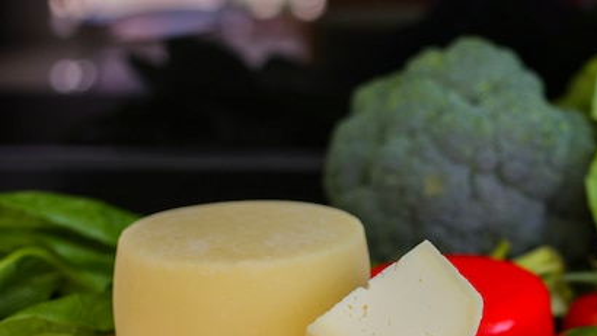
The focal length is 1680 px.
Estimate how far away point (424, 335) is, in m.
0.844
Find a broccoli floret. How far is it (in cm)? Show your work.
Location: (462, 156)
Edge pixels: (331, 138), (584, 176)
Span in the image = √((584 − 331)² + (176 − 138)²) = 256 px
Actual span ≈ 17.8 cm
Depth = focal length × actual span ÷ span in the image = 1680 × 17.8 ÷ 256 = 116.8 cm
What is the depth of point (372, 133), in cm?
118.9
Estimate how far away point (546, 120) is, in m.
1.165
